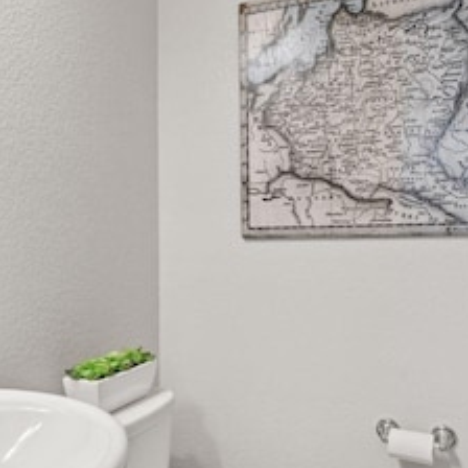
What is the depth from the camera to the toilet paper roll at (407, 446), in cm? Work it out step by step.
Edge pixels: (385, 443), (436, 451)
Real size across the line of sight ~ 13.0 cm
Apparent size = sqrt((436 - 385)**2 + (451 - 443)**2) = 52 px
Focal length ~ 570 px
Depth = focal length * real size / apparent size = 570 * 13.0 / 52 = 142.5 cm
